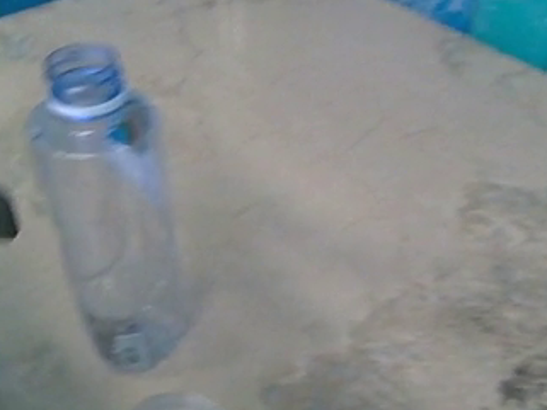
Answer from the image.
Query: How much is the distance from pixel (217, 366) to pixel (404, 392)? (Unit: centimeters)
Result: About 10.6 cm
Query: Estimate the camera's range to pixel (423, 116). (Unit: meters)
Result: About 0.558 m
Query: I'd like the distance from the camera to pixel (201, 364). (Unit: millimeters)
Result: About 380 mm
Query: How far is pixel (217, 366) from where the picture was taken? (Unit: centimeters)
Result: About 37.8 cm
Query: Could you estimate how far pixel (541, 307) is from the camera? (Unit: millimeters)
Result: About 408 mm
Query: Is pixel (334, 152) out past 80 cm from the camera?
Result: No
